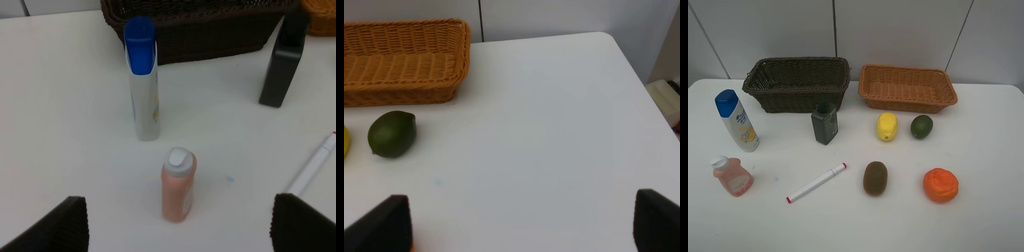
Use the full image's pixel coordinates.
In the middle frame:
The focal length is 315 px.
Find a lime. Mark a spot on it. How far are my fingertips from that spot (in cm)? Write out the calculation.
Where the fingertips would meet: at (523, 209), depth ≈ 12.0 cm
Lime: at (392, 134), depth ≈ 44.4 cm
Ahead = object depth − fingertip depth = 44.4 − 12.0 = 32.4 cm
Right of the fingertips ≈ -17.0 cm
Down from the fingertips ≈ -2.2 cm
Total distance = √(ahead² + right² + down²) = √(32.4² + (-17.0)² + (-2.2)²) = 36.7 cm
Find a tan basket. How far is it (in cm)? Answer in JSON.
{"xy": [402, 60], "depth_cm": 63.6}
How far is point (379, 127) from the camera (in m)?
0.446
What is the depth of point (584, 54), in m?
0.642
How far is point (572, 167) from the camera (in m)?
0.450
